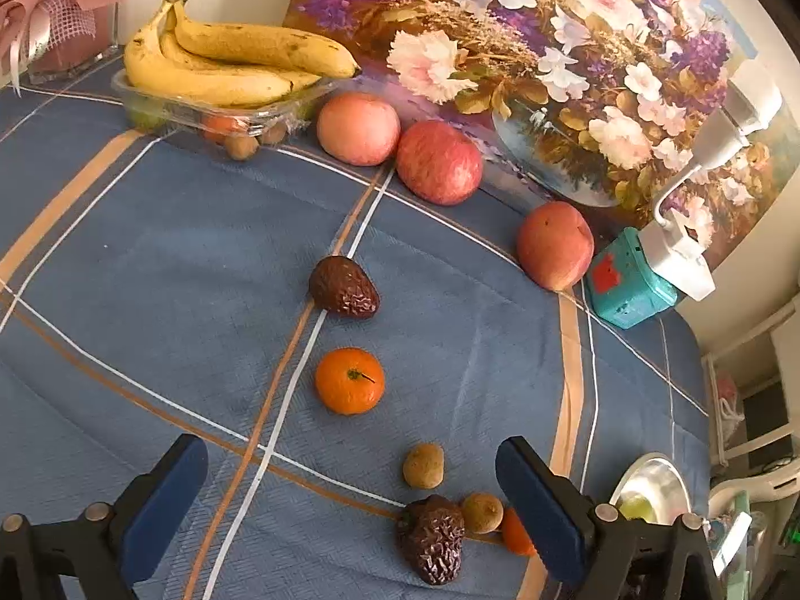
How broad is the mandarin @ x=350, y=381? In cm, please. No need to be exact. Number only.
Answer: 4
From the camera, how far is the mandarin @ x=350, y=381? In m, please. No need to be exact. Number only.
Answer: 0.17
